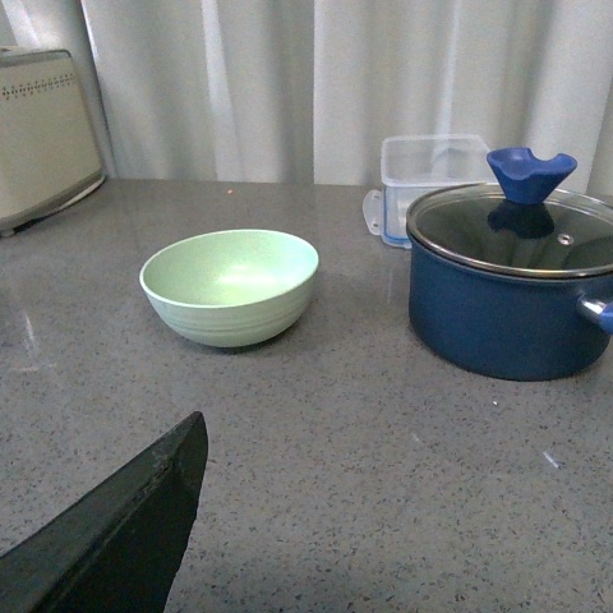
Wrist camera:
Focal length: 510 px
**Question:** Give the horizontal offset in the image from the fingertips to the navy pot at (517, 300). [m]
**Answer:** right: 0.088 meters

**Question:** How far from the camera would you say the navy pot at (517, 300) is in m?
**Answer:** 0.321 meters

